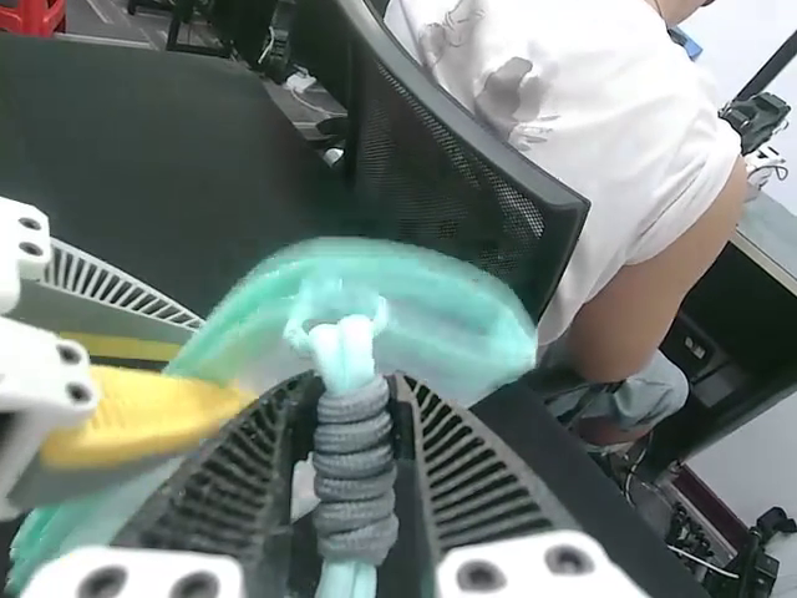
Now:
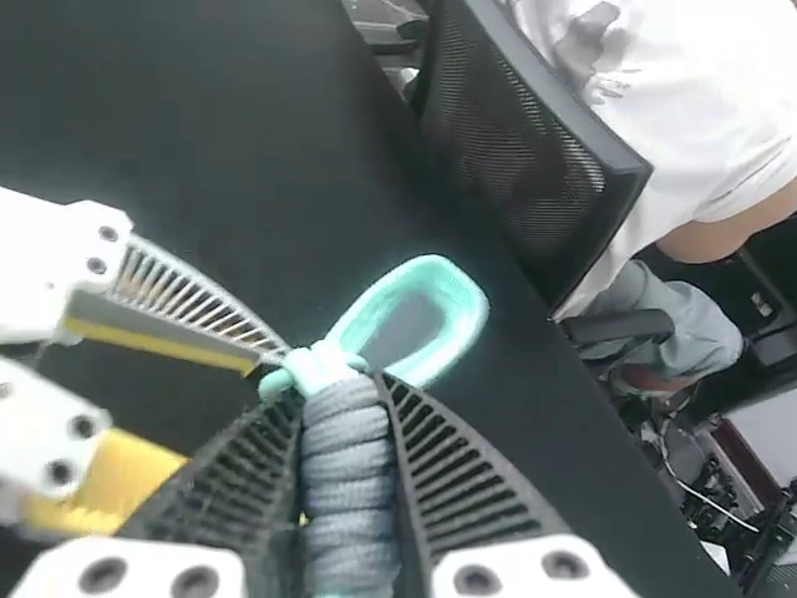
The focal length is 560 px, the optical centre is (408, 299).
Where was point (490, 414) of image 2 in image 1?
hidden
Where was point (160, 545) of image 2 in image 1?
on the gripper
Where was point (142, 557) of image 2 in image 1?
on the gripper
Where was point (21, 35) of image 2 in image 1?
out of view
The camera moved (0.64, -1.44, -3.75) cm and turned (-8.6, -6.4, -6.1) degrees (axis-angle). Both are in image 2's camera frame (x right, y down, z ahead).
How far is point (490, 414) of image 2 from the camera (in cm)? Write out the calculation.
Same point in image 1: hidden, so can't triangulate
Depth ~ 45.2 cm
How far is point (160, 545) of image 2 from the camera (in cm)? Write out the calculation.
Same point in image 1: it moves with the camera, so can't triangulate
Depth ~ 7.6 cm
